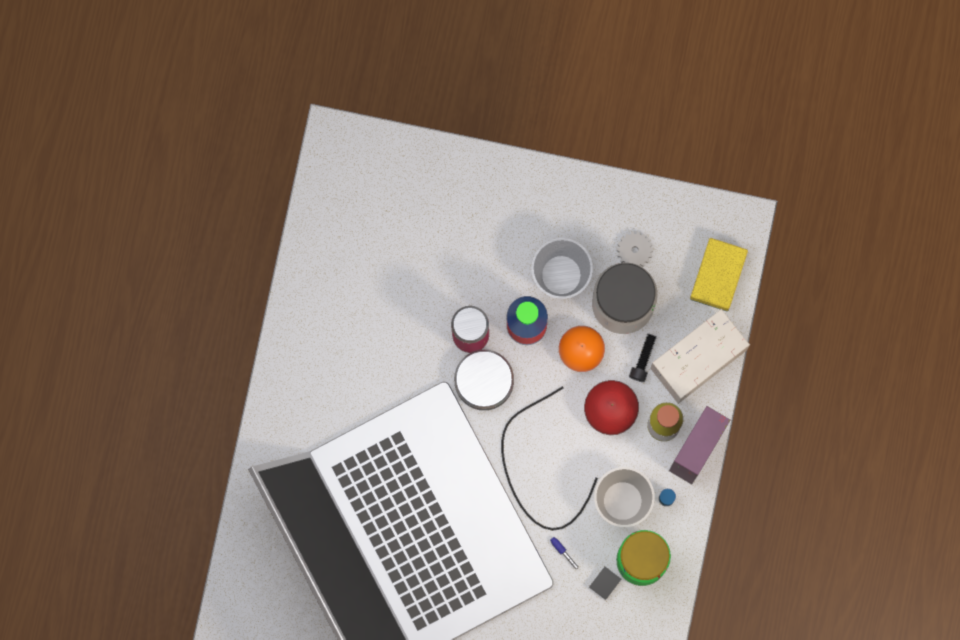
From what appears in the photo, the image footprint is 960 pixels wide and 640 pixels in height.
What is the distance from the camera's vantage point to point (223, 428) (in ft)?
20.76

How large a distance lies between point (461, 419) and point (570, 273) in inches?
10.30

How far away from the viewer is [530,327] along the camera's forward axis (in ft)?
17.73

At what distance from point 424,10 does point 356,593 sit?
53.27 inches

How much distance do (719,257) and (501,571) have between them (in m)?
0.54

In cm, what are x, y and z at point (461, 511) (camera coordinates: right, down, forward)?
(-2.6, 27.1, 548.9)

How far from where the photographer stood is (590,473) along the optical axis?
18.066ft

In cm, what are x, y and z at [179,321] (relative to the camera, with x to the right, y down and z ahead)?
(-49.3, 0.2, 634.9)

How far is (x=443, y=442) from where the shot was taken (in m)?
5.50

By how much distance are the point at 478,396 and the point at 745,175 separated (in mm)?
1048

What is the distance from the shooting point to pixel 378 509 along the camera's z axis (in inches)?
216.11

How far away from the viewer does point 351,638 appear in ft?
17.41

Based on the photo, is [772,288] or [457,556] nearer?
[457,556]

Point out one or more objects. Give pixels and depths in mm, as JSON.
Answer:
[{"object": "jar", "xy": [643, 557], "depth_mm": 5363}]

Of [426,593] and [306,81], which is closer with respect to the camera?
[426,593]

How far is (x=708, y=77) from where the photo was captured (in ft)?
20.97

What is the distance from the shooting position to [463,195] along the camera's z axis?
5554 mm
